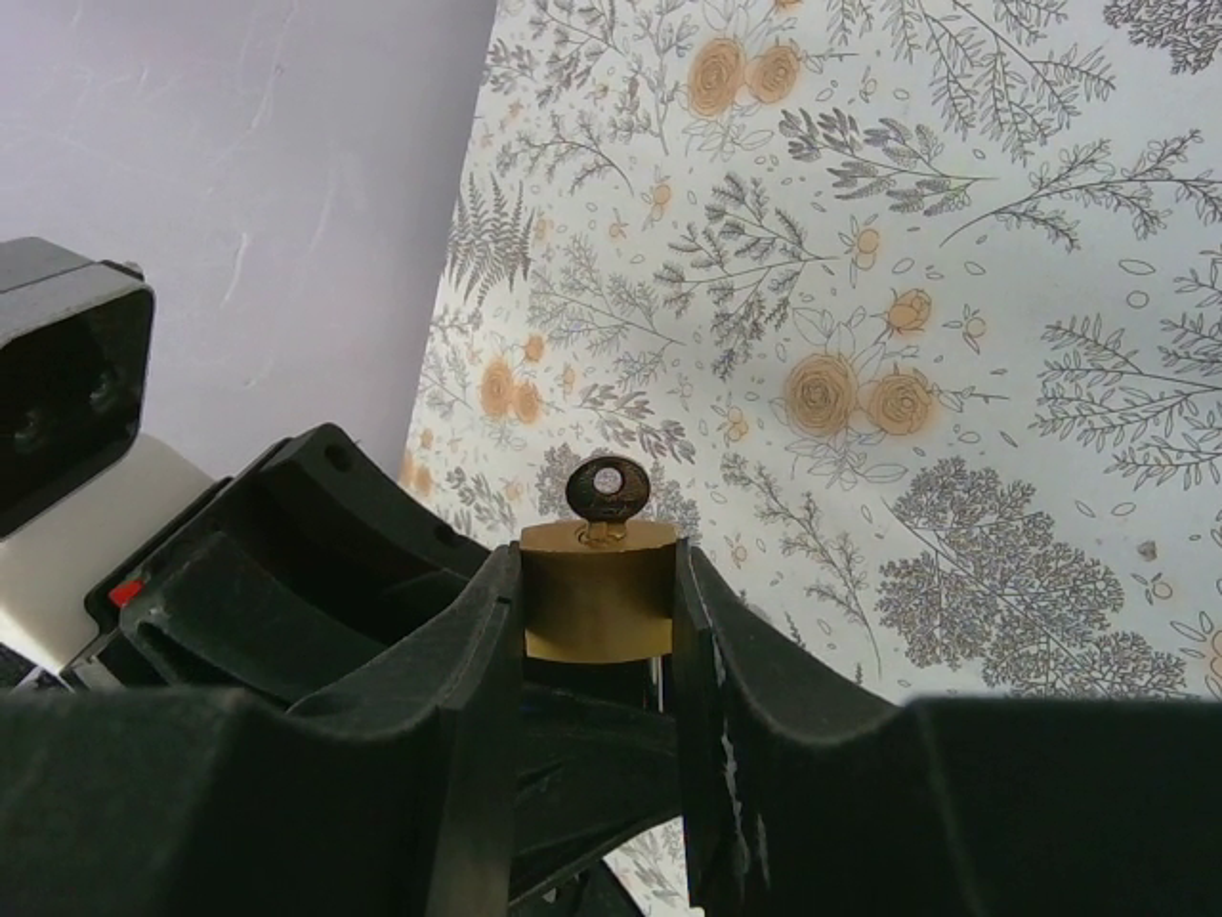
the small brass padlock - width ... 1.1in
